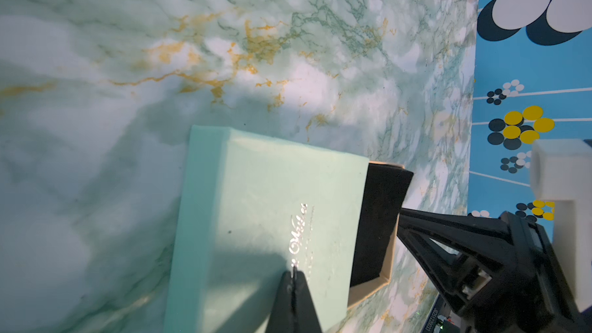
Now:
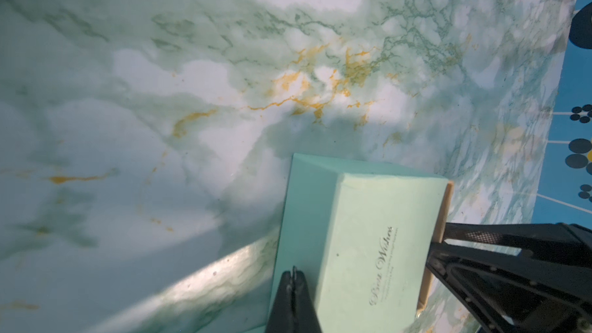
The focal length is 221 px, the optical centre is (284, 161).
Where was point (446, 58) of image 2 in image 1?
[365, 40]
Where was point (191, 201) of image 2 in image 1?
[27, 205]
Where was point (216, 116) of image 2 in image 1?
[56, 91]
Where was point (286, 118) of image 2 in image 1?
[171, 97]
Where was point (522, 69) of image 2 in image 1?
[440, 56]
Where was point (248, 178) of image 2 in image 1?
[124, 170]
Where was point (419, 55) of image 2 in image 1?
[335, 35]
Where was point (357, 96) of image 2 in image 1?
[267, 74]
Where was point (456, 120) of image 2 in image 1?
[383, 102]
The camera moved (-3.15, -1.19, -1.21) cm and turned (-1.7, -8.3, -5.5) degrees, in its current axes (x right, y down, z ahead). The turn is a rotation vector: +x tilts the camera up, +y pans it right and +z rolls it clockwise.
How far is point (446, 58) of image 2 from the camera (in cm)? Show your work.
Same point in image 1: (365, 40)
Lens distortion: small, but non-square pixels can throw off triangulation
Depth: about 17.9 cm
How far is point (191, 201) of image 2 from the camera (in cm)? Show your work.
Same point in image 1: (27, 205)
Lens distortion: small
Corrected for the turn = (27, 205) rotated by (1.7, 8.3, 5.5) degrees = (90, 173)
Parallax in x = 90 - 191 = -101 px
Pixels from centre = 90 - 284 = -194 px
Depth = (focal length * move right - pixels from centre * move ahead) / parallax = (221 * (-3.15) - (-194) * (-1.21)) / (-101) = (-696.15 - 234.74) / (-101) = -930.89 / (-101) = 9.2 cm
